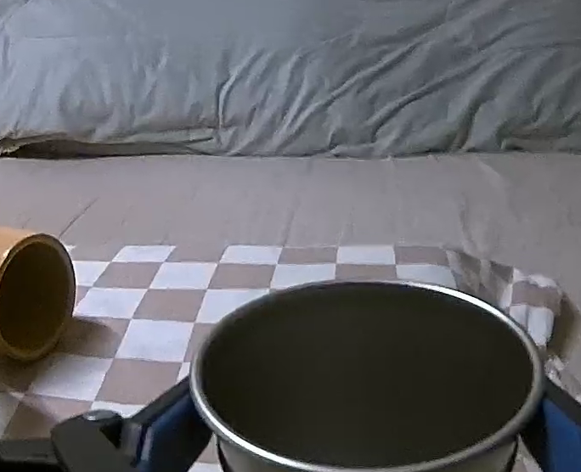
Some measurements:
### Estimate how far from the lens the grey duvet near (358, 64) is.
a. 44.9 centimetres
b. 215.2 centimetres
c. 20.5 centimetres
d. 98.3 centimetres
d

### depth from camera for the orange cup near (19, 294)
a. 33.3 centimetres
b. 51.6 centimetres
a

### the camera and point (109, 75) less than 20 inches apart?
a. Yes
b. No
b

